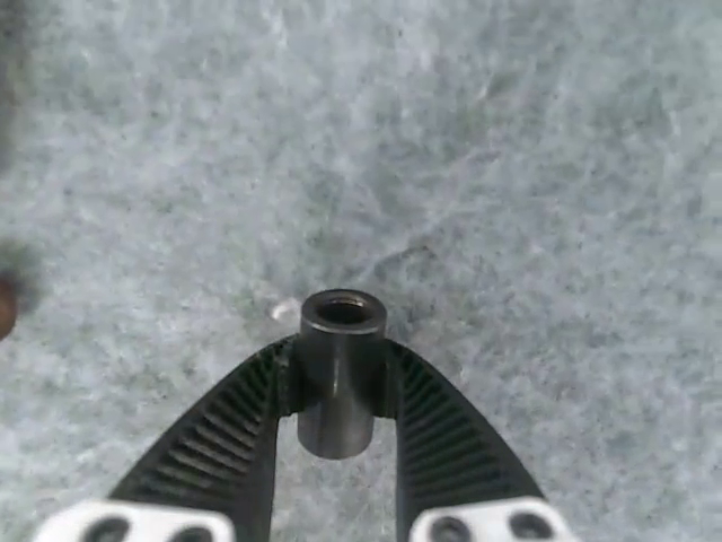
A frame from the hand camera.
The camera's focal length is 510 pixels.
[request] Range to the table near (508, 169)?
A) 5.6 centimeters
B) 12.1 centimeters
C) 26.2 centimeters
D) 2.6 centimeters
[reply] B
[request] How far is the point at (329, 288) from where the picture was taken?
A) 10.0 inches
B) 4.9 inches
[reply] B
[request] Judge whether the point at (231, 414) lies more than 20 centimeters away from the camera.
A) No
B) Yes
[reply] A
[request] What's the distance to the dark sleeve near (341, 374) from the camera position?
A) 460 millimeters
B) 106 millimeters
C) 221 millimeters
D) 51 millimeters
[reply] B
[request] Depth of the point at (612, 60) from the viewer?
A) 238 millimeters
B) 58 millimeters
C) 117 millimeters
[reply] C
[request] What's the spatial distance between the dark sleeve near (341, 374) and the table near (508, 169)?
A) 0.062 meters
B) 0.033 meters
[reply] A
